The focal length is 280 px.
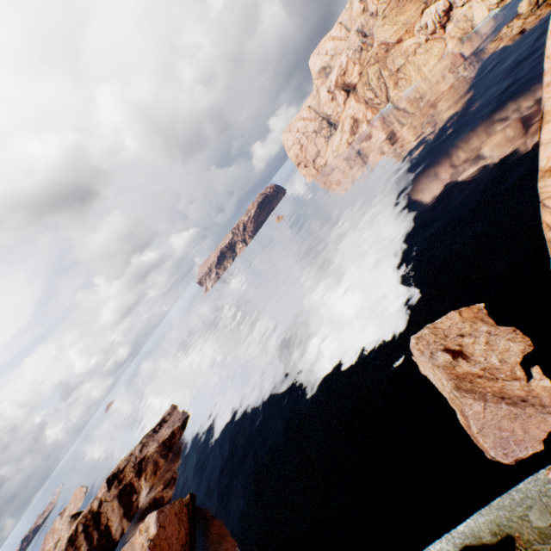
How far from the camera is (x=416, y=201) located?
50875 mm

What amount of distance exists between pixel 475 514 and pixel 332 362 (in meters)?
23.4

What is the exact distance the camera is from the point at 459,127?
5509 centimetres

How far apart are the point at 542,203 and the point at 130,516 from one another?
9378cm

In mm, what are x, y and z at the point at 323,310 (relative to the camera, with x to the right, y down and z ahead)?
(9295, 6783, 53594)

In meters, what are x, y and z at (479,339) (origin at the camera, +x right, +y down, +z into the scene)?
(18.97, 5.98, 25.67)

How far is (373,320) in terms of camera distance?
4019cm

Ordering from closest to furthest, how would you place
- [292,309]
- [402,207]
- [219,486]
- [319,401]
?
[319,401] < [219,486] < [402,207] < [292,309]

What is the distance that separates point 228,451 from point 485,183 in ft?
196

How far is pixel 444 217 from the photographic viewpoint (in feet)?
137

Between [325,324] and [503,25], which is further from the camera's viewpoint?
[503,25]

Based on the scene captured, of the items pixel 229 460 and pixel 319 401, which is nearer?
pixel 319 401

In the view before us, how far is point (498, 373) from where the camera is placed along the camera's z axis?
2298cm

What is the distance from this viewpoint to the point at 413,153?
2559 inches

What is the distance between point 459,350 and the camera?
26.1m

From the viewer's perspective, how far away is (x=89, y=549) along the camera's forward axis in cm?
6141

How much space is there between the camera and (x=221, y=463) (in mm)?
48844

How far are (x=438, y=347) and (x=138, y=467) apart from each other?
251 ft

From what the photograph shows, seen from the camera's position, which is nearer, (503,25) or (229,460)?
(229,460)

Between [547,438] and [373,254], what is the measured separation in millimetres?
36140

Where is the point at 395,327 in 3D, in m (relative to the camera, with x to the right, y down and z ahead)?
(15.64, 6.78, 35.88)

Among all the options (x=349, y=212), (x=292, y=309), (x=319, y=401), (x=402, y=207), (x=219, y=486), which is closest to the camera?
(x=319, y=401)

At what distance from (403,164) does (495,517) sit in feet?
216
